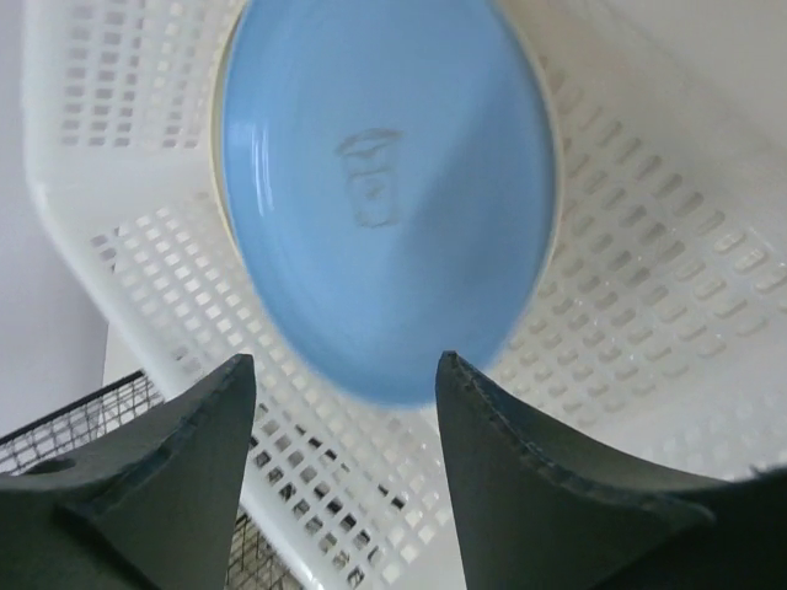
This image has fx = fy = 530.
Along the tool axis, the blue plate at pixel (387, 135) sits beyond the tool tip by 12.8 cm.
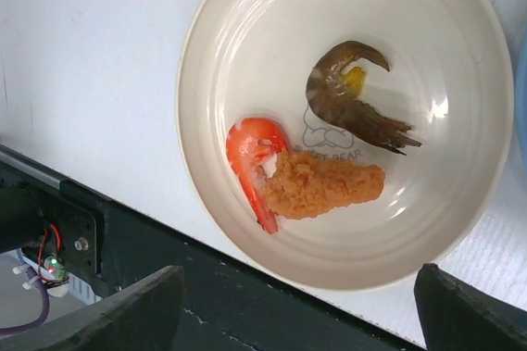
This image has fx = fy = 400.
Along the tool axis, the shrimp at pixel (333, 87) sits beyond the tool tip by 12.2 cm.
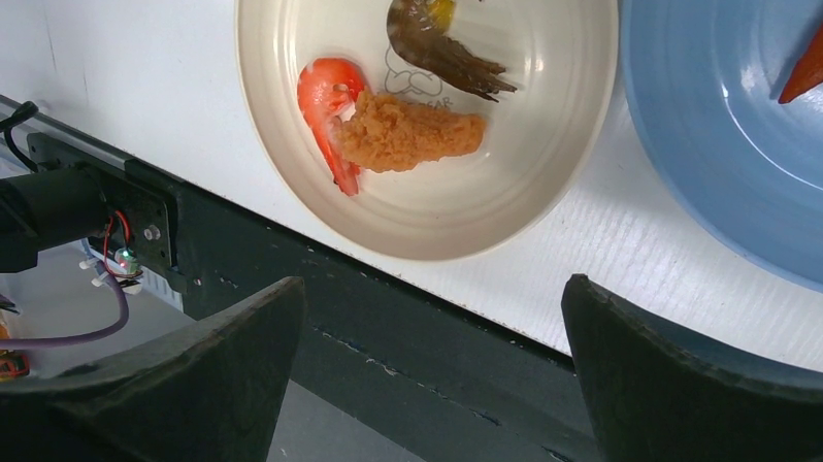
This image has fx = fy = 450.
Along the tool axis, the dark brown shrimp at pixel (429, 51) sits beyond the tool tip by 11.9 cm.
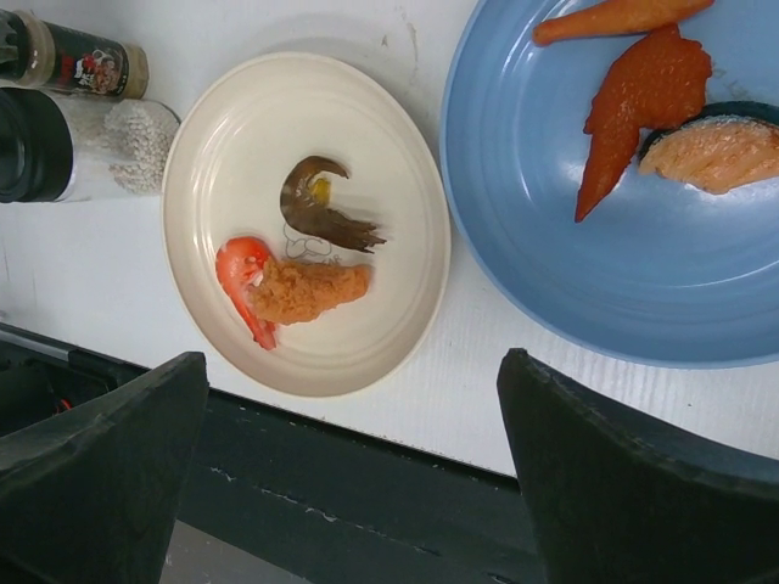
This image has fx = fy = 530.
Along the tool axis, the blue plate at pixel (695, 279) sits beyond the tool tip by 7.1 cm.
